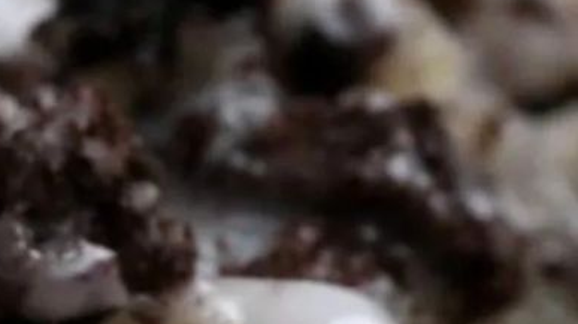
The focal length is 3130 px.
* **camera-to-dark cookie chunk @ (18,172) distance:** 5.4 inches.
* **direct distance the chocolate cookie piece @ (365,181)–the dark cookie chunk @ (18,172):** 0.7 inches.
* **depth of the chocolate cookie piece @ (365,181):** 5.7 inches.
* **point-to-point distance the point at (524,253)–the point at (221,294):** 0.8 inches.
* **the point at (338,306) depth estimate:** 5.3 inches.
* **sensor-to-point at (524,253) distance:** 5.9 inches.
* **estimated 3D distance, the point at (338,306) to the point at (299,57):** 0.9 inches.
